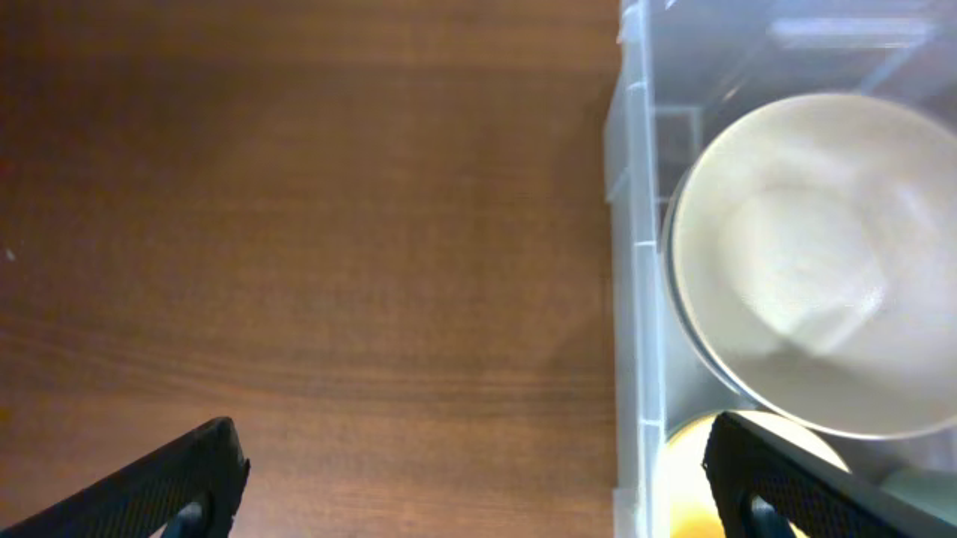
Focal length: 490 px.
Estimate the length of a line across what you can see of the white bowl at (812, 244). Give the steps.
True size ~ 19.9 cm
Edges: (811, 96), (811, 426)
Size in pixels = 426 - 96 = 330 px
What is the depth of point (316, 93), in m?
0.394
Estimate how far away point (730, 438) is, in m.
0.087
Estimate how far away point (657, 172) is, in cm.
37.1
